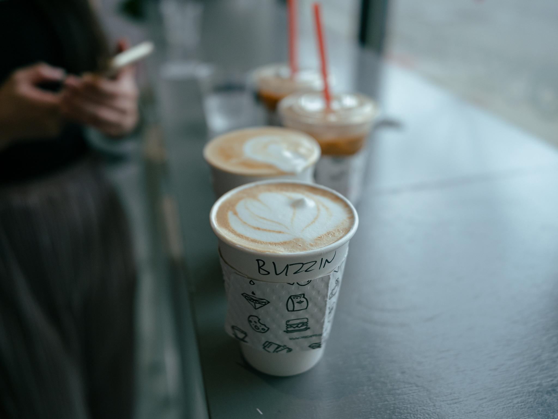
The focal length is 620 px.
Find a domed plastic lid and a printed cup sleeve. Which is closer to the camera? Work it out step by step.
Domed plastic lid: at (336, 111), depth ≈ 60.0 cm
Printed cup sleeve: at (281, 310), depth ≈ 38.5 cm
Comparison: 38.5 < 60.0
Answer: printed cup sleeve
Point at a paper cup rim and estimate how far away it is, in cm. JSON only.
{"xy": [291, 254], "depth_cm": 36.3}
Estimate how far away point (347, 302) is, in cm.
49.3
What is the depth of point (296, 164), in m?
0.485
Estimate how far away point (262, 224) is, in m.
0.398
